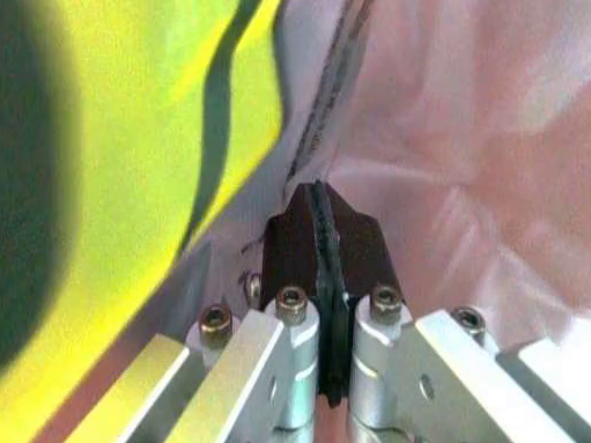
> Taking depth into account, what's the distance between pixel column 334, row 204 and pixel column 451, row 413? No need to be exact.
Estimated: 0.07 metres.
> What is the depth value of pixel column 236, row 366? No need to be exact.
The depth is 0.07 metres.
> Give the depth of pixel column 334, row 204 relative to the camera. No need to be exact.
I'd say 0.13 metres.
